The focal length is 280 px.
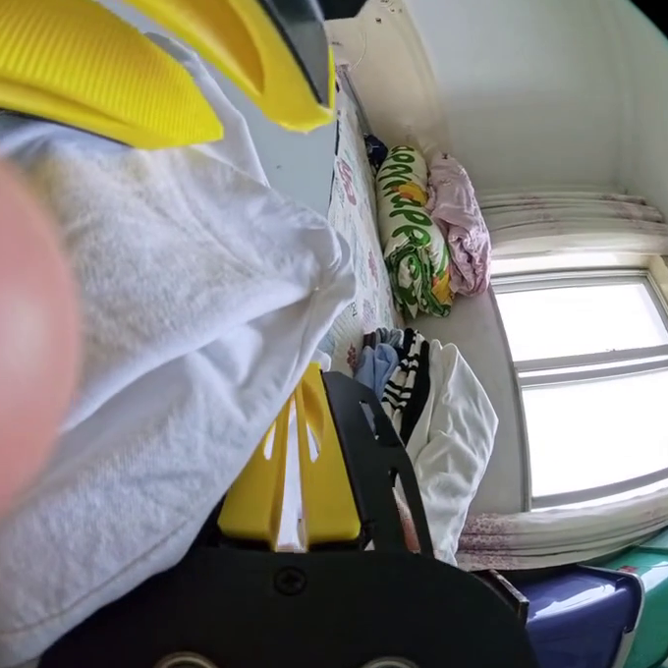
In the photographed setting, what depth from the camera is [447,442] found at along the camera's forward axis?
0.518m

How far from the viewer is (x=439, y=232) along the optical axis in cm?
149.7

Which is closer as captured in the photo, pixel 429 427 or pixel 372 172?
pixel 429 427

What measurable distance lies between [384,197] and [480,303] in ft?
3.025

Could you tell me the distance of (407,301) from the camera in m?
1.773

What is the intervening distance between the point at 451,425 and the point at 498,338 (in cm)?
132.2

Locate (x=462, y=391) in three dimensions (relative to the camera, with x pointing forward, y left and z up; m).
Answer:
(0.584, -0.290, -0.120)

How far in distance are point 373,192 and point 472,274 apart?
0.801 m

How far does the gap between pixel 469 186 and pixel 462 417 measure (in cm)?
166.7

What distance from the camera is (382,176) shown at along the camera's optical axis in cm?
176.2

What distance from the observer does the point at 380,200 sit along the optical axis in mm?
1644

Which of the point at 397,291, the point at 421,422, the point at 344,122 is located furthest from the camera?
the point at 397,291

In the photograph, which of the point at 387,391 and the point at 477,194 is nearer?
the point at 387,391

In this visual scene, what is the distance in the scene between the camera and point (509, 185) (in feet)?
6.057

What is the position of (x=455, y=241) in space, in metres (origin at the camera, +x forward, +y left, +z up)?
(1.522, -0.708, 0.546)

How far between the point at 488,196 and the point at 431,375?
6.851ft

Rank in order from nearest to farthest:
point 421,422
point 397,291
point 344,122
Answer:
point 421,422, point 344,122, point 397,291

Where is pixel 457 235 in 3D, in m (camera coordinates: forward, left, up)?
(1.494, -0.711, 0.573)

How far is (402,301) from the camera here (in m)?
1.771

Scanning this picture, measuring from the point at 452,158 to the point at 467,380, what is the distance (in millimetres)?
1956

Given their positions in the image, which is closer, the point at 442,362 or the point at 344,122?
the point at 442,362

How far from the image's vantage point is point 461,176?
1.648m

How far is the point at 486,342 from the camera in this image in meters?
1.632
